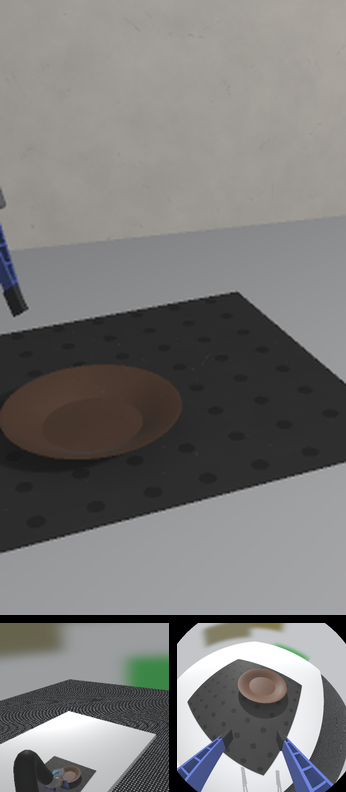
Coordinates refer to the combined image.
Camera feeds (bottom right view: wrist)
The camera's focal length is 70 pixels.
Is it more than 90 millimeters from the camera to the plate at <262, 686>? yes
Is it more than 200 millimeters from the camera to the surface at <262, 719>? no
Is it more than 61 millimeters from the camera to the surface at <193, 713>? yes
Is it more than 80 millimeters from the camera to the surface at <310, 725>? yes
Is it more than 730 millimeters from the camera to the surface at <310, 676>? no
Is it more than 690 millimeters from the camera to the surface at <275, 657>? no
